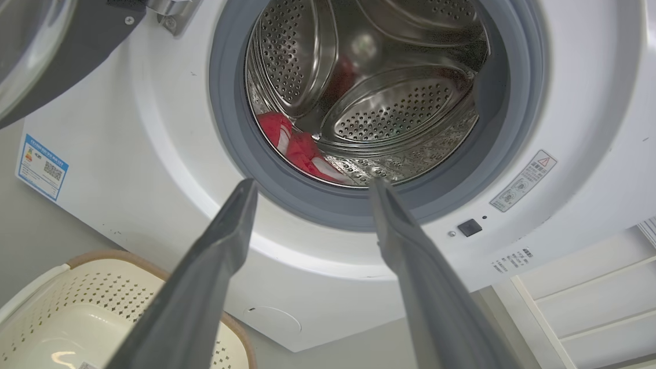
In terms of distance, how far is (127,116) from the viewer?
0.322 m

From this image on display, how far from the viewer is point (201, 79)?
0.306m

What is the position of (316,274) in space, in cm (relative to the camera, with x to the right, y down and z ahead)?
(-1.8, 13.6, 44.2)

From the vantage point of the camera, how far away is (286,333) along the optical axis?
0.573 metres

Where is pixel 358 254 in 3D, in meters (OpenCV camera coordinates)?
(0.044, 0.104, 0.433)

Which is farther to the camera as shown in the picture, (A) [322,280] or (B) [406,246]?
(A) [322,280]

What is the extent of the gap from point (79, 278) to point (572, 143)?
0.604m

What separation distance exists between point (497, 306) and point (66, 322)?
6.171 feet

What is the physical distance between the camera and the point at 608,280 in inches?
63.51

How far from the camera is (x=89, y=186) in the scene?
1.321ft

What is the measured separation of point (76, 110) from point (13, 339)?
284mm

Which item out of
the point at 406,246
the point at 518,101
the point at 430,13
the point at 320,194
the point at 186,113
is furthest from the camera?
the point at 430,13

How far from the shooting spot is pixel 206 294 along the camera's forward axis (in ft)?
0.232

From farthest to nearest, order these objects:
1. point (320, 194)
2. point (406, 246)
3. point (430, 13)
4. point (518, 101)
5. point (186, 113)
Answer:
point (430, 13)
point (320, 194)
point (186, 113)
point (518, 101)
point (406, 246)

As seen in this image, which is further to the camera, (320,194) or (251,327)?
(251,327)

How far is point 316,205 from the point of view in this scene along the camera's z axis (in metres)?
0.397

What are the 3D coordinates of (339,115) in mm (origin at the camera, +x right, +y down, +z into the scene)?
(28, -171, 708)

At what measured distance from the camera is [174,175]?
369 mm

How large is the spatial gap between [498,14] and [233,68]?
0.252 meters

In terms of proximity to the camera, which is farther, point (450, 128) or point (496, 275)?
point (450, 128)

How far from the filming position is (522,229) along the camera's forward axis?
13.83 inches

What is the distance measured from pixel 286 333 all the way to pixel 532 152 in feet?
1.687
